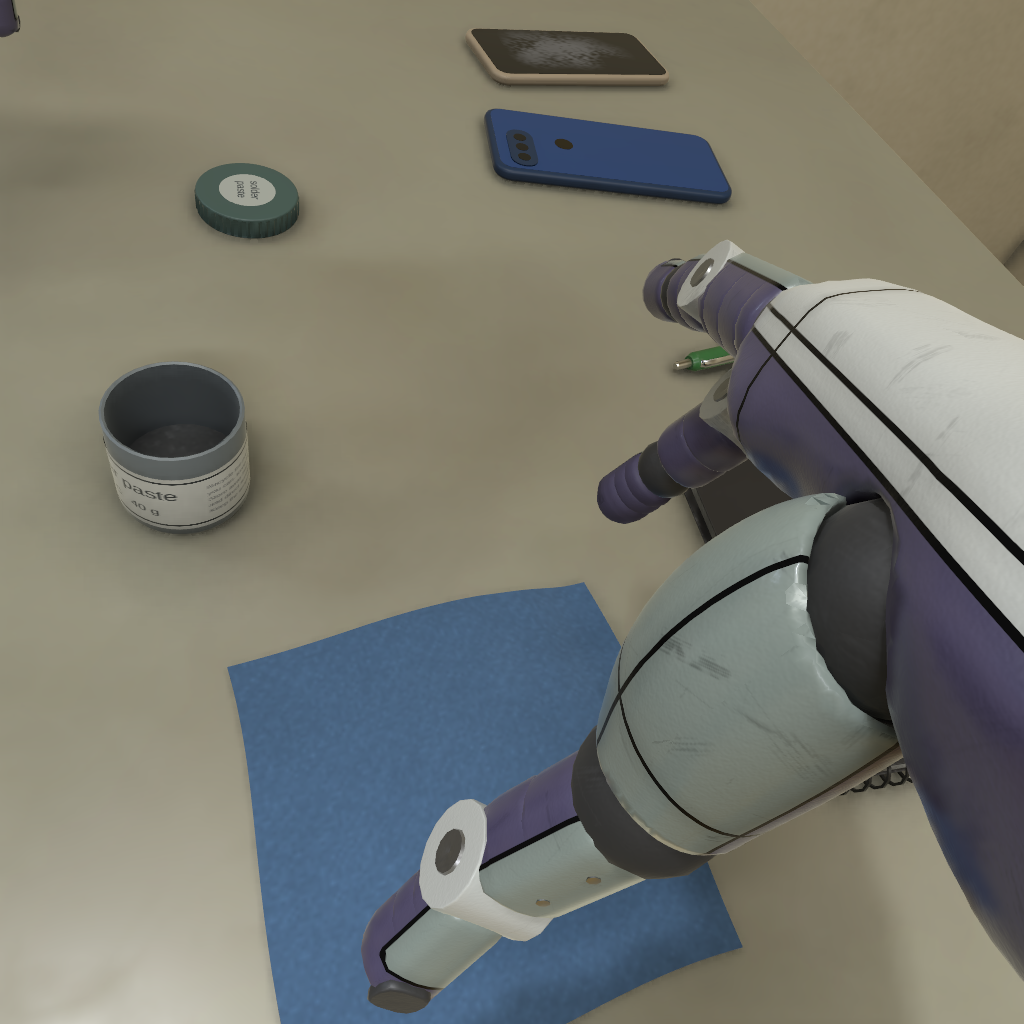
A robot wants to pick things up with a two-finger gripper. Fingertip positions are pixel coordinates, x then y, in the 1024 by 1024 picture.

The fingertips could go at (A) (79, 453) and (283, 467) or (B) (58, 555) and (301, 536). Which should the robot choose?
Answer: A

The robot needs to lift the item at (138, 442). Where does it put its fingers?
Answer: [[79, 477], [276, 453]]

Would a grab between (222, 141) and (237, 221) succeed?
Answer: No

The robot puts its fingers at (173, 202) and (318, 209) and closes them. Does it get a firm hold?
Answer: Yes

